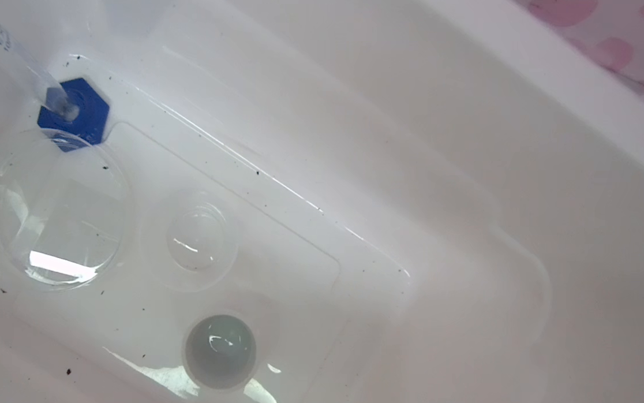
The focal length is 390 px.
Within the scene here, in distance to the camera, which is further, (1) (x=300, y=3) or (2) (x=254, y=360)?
(2) (x=254, y=360)

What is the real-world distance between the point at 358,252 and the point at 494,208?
4.54 inches

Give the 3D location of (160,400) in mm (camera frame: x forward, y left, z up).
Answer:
(226, 105, -121)

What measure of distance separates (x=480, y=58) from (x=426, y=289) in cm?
17.6

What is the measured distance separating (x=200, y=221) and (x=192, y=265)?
2.7cm

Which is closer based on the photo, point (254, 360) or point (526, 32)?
point (526, 32)

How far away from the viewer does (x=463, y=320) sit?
0.702 feet

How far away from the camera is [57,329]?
8.50 inches

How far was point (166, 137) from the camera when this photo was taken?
0.806 feet

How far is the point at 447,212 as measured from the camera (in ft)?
0.602

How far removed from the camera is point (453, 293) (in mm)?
232

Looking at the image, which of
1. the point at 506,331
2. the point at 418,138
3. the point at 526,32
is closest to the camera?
the point at 526,32

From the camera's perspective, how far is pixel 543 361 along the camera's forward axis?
167mm

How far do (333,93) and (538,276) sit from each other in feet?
0.372

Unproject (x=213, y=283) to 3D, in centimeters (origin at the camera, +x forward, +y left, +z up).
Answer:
(24.3, 7.2, -5.1)

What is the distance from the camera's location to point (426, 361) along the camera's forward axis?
221 millimetres

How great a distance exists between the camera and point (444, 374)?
0.203 meters

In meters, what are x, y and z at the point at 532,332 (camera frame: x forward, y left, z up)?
(0.178, -0.089, -0.054)

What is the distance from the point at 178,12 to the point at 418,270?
199 millimetres

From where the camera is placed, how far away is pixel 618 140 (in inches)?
4.36

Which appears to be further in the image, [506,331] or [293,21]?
[506,331]

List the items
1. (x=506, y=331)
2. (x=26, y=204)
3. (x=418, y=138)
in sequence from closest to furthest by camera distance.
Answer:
(x=418, y=138) < (x=506, y=331) < (x=26, y=204)

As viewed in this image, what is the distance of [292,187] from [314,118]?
9.3 cm
